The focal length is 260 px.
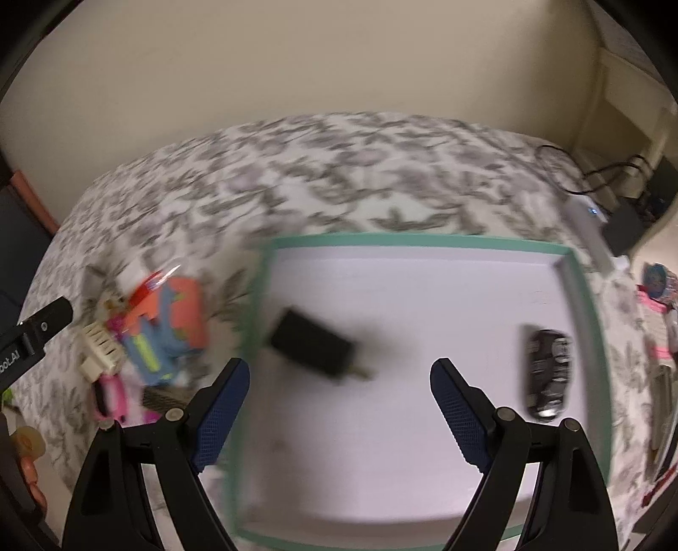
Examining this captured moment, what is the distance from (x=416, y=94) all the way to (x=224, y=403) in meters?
0.495

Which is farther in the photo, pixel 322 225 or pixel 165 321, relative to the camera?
pixel 322 225

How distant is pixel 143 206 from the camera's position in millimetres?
324

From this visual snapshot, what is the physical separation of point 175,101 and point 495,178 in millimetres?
613

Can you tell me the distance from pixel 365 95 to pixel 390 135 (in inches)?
4.96

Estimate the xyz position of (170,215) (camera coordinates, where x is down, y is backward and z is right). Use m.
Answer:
(-0.103, -0.290, -0.228)

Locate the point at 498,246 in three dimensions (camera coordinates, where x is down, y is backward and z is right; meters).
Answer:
(-0.038, -0.189, 0.137)

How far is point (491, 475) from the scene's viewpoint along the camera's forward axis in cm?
4.4

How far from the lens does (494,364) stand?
6.38 inches

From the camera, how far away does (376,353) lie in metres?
0.179

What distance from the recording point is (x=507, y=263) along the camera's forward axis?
0.656 feet

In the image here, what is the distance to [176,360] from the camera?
0.633 feet

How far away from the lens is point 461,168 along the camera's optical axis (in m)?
0.269

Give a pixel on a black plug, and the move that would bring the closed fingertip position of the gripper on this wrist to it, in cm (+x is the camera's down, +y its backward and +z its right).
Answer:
(312, 343), offset (-0.6, -1.9, -1.6)

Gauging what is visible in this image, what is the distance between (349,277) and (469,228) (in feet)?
0.424

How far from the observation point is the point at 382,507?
0.412 ft

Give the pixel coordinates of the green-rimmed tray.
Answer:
(589, 322)

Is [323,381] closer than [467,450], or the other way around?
[467,450]

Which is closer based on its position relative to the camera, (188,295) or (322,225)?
(188,295)

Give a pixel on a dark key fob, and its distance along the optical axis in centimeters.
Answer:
[549,373], 12.9 centimeters
